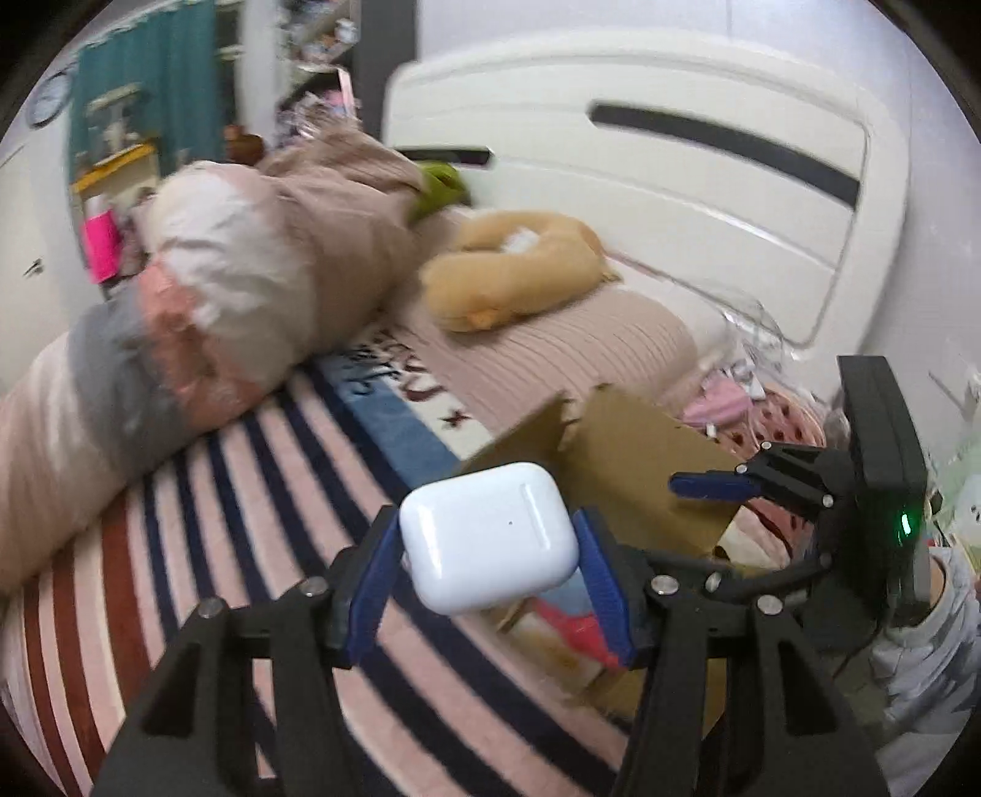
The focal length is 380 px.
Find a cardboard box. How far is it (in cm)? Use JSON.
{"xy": [614, 460], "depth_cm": 28.0}
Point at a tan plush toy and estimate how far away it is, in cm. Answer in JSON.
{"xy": [512, 264], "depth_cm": 49.4}
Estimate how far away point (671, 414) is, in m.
0.440
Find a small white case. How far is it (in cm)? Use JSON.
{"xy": [488, 537], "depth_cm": 10.5}
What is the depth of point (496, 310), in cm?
47.6
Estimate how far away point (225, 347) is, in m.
0.410
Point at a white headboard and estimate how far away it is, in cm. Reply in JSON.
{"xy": [717, 162], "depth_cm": 44.3}
